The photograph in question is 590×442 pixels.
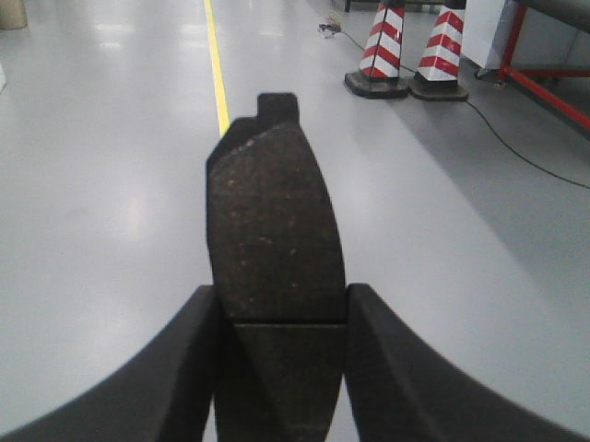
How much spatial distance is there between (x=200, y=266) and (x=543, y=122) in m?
2.291

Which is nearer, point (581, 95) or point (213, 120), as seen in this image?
point (213, 120)

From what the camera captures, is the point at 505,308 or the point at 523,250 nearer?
the point at 505,308

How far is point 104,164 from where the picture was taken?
6.585 ft

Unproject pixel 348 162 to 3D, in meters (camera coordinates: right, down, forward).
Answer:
(0.312, -0.188, 2.186)

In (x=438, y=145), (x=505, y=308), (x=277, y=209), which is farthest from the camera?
(x=438, y=145)

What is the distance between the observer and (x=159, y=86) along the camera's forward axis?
108.78 inches

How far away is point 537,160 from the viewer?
7.610ft

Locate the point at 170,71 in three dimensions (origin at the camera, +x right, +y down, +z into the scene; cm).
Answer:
(-74.8, -85.4, 298.1)

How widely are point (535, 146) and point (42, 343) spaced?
7.980 ft

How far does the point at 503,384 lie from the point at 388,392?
54.40 inches

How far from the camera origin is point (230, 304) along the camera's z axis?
116 millimetres

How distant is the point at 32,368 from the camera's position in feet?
3.877

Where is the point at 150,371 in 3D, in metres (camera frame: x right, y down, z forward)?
(-0.025, 0.031, 0.084)

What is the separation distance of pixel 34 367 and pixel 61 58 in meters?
2.501

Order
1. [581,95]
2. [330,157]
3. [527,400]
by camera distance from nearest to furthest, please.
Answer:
[527,400]
[330,157]
[581,95]

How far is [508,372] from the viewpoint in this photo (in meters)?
1.282

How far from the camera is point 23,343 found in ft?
4.079

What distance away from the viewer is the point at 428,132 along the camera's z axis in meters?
2.524

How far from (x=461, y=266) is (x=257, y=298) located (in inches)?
65.24

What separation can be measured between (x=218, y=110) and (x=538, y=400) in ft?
6.476

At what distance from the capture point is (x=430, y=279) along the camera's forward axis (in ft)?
5.129

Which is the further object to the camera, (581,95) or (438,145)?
(581,95)
